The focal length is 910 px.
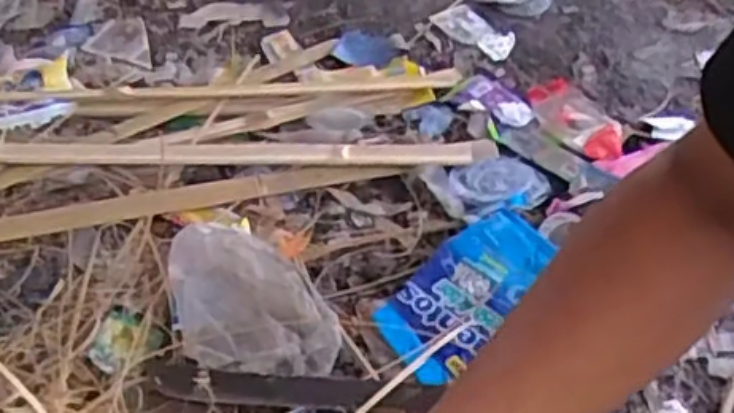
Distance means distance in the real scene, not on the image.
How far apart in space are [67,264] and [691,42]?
2.735ft

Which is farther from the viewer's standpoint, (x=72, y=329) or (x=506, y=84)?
(x=506, y=84)

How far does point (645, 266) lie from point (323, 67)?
80.5cm

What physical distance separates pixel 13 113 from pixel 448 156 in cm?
54.9

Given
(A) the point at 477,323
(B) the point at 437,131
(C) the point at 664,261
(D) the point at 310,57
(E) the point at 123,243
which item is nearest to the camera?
(C) the point at 664,261

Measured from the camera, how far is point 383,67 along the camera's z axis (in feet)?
3.84

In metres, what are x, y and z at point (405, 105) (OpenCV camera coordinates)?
(0.048, -0.125, 1.123)

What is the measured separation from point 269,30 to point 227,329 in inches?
21.09

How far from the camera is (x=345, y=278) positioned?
0.93m

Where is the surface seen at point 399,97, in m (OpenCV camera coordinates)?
(0.040, -0.136, 1.131)

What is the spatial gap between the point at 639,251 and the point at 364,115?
0.69 metres

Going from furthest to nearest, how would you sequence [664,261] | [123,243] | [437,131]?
[437,131] → [123,243] → [664,261]

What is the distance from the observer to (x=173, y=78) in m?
1.21

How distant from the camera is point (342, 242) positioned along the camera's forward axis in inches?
38.11

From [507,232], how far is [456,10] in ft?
1.50

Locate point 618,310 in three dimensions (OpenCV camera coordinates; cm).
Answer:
(12.1, 5.0, 43.9)

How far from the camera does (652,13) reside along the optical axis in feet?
4.10

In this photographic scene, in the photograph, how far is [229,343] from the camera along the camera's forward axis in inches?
33.90

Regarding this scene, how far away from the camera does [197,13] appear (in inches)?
50.96

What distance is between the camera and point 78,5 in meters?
1.35

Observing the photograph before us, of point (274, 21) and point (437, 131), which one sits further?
point (274, 21)

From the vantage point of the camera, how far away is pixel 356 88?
1142 mm

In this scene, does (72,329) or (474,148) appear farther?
(474,148)
